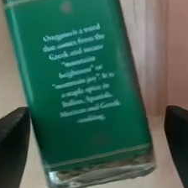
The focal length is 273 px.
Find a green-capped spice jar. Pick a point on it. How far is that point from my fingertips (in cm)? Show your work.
Where the fingertips would meet: at (99, 117), depth ≈ 11.0 cm
Green-capped spice jar: at (76, 59), depth ≈ 8.7 cm
Forward = object depth - fingertip depth = 8.7 - 11.0 = -2.3 cm
Right of the fingertips ≈ -0.9 cm
Down from the fingertips ≈ -2.2 cm
Straight-line distance = √(forward² + right² + down²) = √((-2.3)² + (-0.9)² + (-2.2)²) = 3.3 cm
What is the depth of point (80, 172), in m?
0.090
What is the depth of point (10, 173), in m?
0.082
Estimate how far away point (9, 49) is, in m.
0.135
